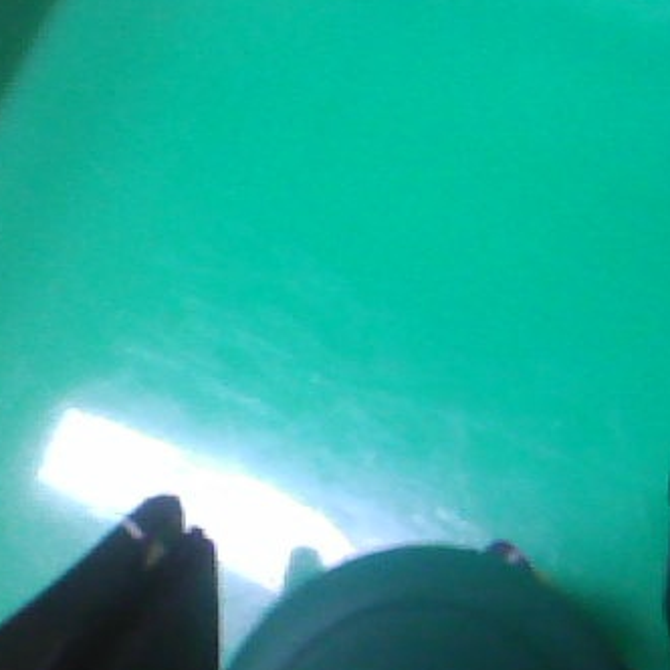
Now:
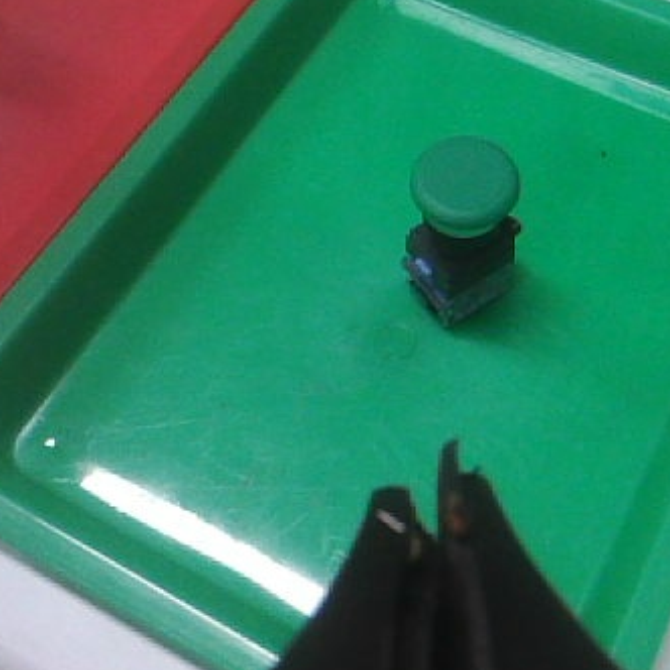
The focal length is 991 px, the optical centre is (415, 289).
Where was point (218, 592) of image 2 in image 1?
out of view
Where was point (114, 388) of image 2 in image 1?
out of view
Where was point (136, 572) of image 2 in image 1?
out of view
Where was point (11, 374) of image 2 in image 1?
out of view
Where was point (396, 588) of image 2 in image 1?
on the gripper
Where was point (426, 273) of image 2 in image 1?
out of view
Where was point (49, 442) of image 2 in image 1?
out of view
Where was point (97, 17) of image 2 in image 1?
out of view
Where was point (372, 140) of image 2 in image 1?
[201, 283]
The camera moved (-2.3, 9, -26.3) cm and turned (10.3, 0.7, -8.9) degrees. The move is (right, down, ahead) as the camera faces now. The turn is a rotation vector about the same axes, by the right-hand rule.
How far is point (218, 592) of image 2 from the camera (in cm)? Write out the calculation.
Match in image 1: out of view, so can't triangulate
Depth by eye ≈ 34.0 cm
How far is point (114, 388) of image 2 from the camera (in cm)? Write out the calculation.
Match in image 1: out of view, so can't triangulate
Depth by eye ≈ 37.9 cm
